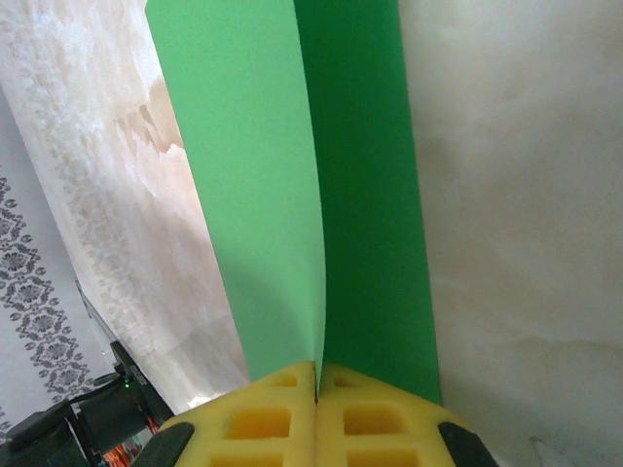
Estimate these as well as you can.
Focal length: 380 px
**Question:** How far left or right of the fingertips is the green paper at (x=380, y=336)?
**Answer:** 16 mm to the right.

